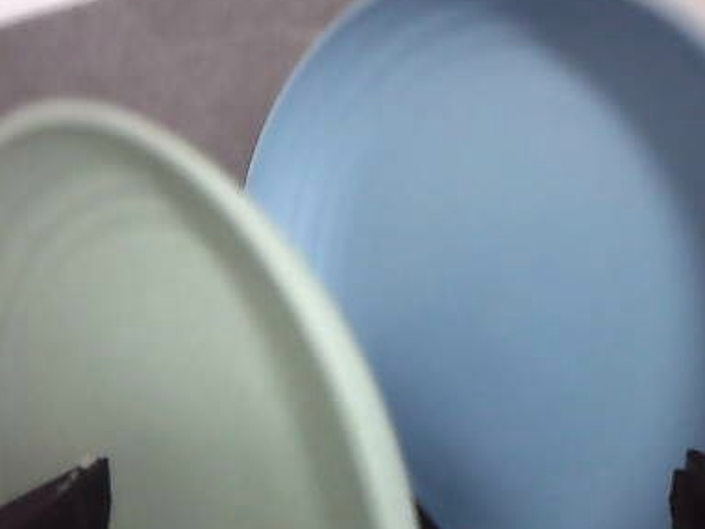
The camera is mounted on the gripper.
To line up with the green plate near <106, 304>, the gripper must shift left.
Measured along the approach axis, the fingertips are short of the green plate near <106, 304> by 3.7 inches.
